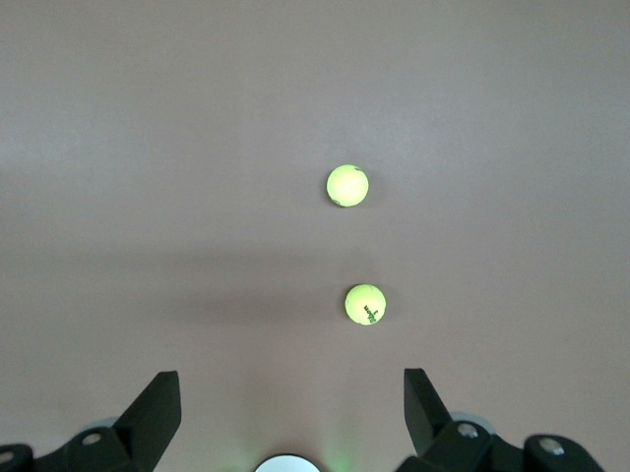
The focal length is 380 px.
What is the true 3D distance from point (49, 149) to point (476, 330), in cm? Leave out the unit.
82.1

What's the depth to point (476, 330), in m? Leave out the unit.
0.684

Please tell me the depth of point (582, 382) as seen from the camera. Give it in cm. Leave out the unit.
69.1

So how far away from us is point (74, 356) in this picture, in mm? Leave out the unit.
713

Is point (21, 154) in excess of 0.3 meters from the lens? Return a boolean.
True

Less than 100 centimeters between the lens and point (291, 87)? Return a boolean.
True

